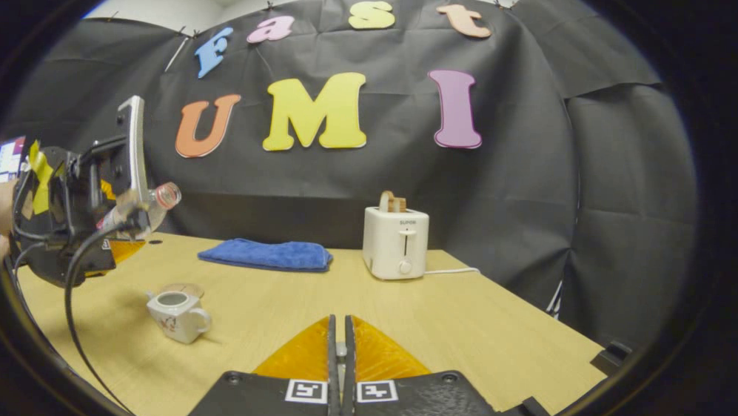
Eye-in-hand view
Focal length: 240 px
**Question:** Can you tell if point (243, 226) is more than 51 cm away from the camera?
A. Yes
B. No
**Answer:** A.

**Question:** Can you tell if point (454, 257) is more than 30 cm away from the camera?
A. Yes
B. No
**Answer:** A.

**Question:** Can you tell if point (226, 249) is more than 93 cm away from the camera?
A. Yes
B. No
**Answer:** B.

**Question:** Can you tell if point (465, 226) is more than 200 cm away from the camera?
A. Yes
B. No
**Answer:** B.

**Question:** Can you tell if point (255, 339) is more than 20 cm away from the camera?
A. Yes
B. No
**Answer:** A.

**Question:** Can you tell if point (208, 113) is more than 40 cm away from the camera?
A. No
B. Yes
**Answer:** B.

